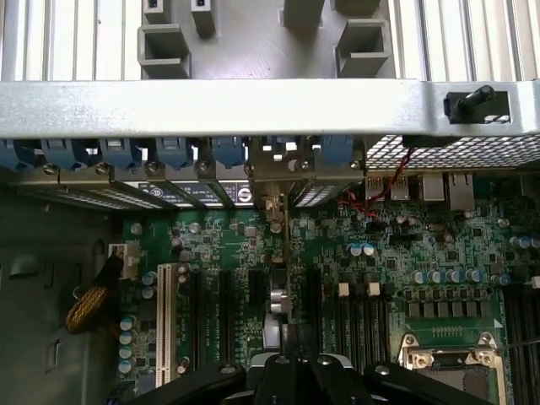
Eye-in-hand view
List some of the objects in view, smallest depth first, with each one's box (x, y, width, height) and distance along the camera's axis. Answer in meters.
blue plastic clip: [0, 140, 36, 32]; 0.120 m
blue plastic clip: [40, 139, 49, 31]; 0.121 m
blue plastic clip: [156, 138, 37, 32]; 0.121 m
blue plastic clip: [100, 138, 42, 32]; 0.122 m
blue plastic clip: [212, 137, 34, 32]; 0.123 m
blue plastic clip: [321, 135, 33, 31]; 0.125 m
white expansion slot: [155, 263, 23, 125]; 0.224 m
black memory slot: [190, 273, 17, 97]; 0.231 m
black memory slot: [305, 268, 18, 85]; 0.231 m
black memory slot: [349, 295, 13, 76]; 0.232 m
black memory slot: [334, 297, 12, 58]; 0.232 m
black memory slot: [219, 271, 16, 91]; 0.233 m
red wire: [338, 148, 76, 71]; 0.235 m
green circuit board: [121, 189, 419, 192]; 0.241 m
gray plastic block: [138, 24, 53, 55]; 0.250 m
gray plastic block: [192, 0, 24, 38]; 0.252 m
gray plastic block: [335, 19, 57, 59]; 0.256 m

